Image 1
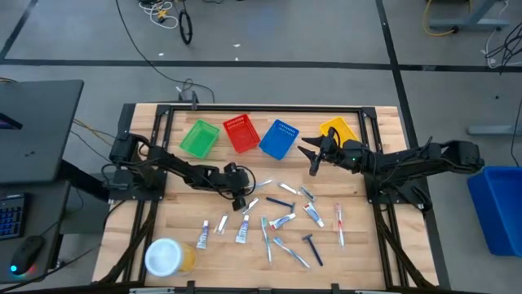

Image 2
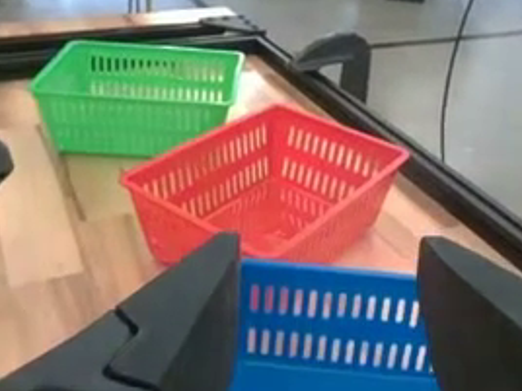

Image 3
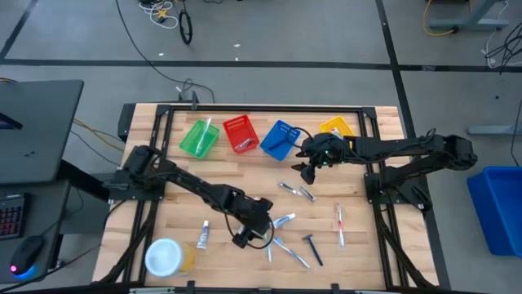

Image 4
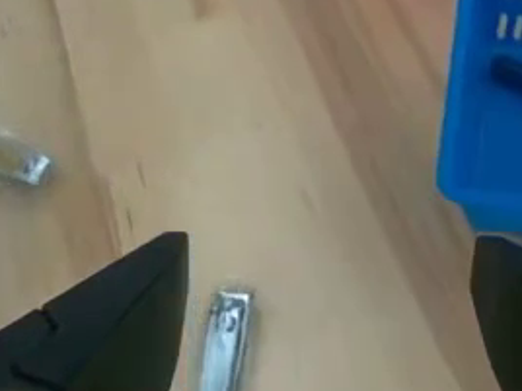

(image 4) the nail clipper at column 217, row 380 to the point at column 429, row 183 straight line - 117mm
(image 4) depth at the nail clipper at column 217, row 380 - 244mm
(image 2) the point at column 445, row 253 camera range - 95mm
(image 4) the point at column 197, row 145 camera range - 294mm
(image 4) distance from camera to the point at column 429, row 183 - 265mm
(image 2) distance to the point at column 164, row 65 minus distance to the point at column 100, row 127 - 74mm
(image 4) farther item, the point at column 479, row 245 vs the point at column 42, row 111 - the point at column 42, row 111
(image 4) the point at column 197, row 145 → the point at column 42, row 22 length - 125mm
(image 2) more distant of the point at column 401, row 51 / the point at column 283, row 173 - the point at column 401, row 51
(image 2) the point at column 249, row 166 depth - 456mm
